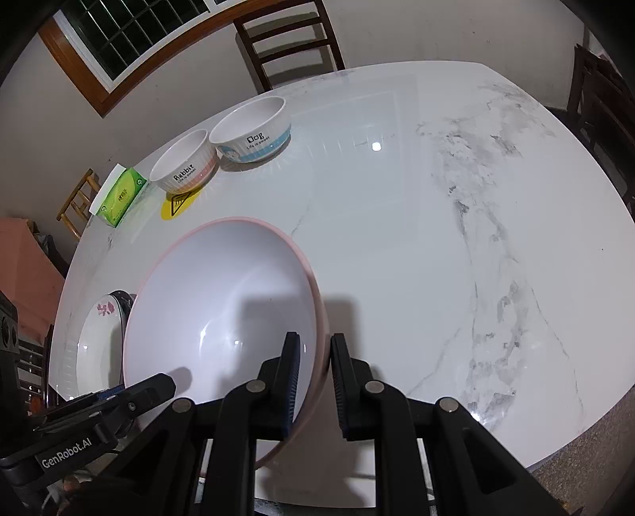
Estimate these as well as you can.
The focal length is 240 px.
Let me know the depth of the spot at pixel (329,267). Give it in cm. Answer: About 20 cm
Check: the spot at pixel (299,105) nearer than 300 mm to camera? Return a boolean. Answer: False
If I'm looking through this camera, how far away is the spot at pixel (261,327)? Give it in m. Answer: About 0.18 m
